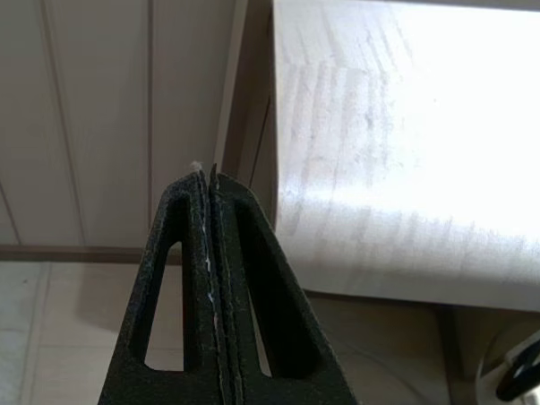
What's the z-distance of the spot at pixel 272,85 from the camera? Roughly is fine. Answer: The camera is 35 cm from the spot at pixel 272,85.
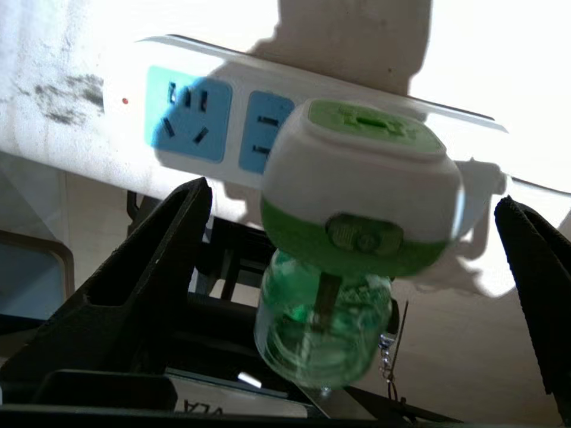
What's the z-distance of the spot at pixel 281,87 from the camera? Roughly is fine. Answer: The camera is 16 cm from the spot at pixel 281,87.
